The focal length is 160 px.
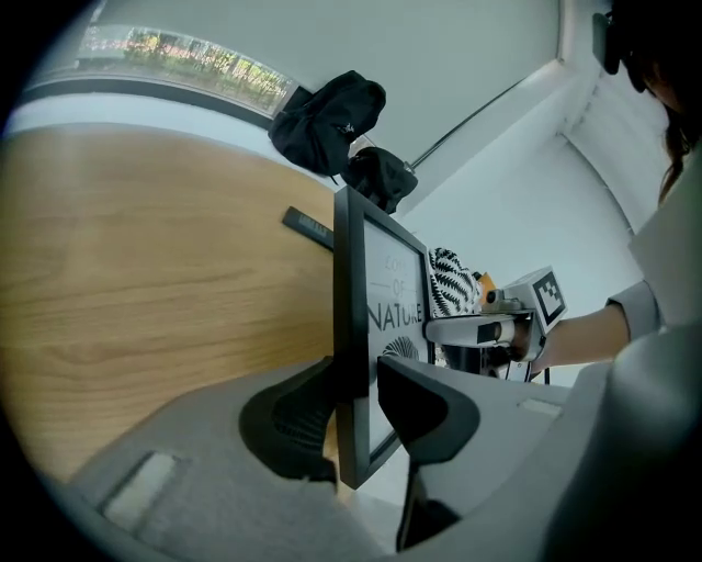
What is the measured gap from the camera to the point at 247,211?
0.173 metres

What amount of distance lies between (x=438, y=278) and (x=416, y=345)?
0.631 meters

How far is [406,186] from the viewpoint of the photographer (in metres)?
0.784

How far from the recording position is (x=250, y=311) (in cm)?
12.3

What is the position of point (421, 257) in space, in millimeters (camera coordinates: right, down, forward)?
(68, -21, 156)

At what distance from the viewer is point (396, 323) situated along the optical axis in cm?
12.0

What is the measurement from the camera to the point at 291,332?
139mm

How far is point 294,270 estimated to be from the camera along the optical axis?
17.9 cm

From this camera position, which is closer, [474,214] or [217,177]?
[217,177]

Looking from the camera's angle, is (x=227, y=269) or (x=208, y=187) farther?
(x=208, y=187)

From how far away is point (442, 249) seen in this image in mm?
840

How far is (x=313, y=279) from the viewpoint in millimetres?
192

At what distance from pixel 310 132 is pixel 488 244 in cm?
212.6

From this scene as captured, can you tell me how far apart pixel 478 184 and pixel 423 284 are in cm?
170.0

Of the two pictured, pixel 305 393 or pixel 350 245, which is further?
pixel 350 245

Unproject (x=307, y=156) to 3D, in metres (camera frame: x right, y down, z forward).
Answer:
(-0.155, -0.418, 0.481)

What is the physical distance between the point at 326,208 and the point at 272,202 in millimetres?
126

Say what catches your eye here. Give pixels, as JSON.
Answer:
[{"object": "window", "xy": [185, 55]}]
